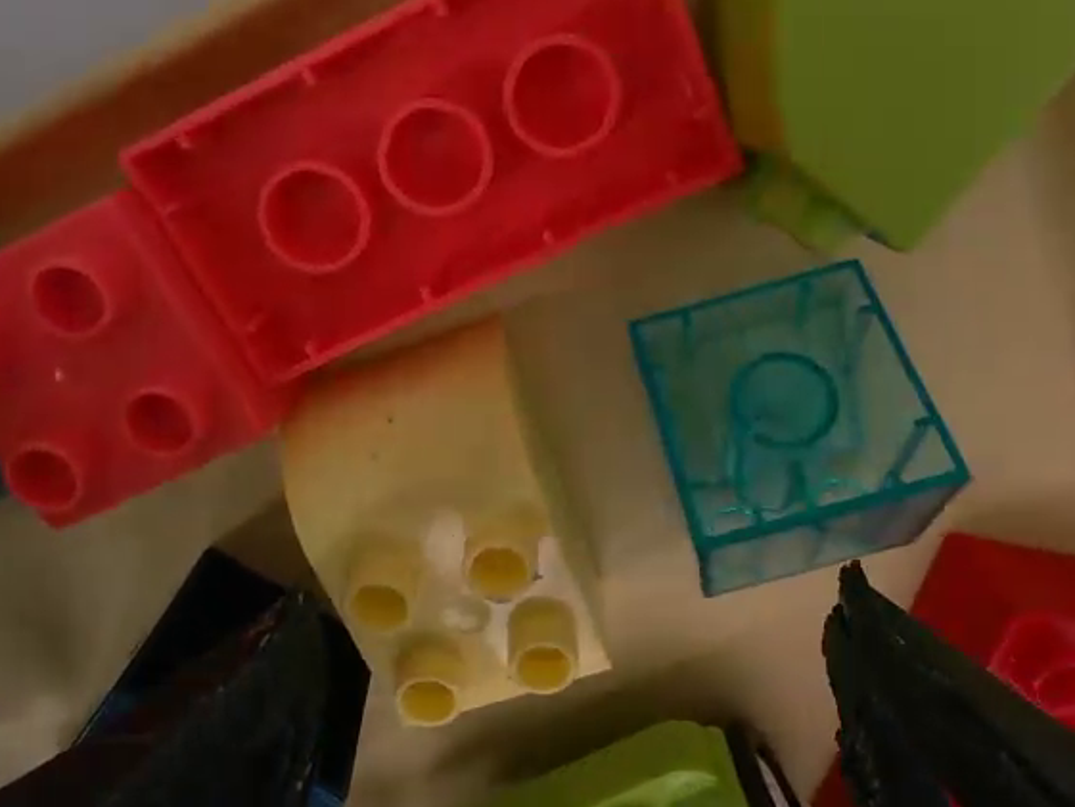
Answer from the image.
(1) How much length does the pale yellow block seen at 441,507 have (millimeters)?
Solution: 50 mm
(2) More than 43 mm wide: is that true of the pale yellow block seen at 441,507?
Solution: no
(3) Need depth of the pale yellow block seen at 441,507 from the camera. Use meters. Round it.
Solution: 0.10 m
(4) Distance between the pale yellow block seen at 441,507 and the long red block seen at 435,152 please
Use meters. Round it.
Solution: 0.04 m
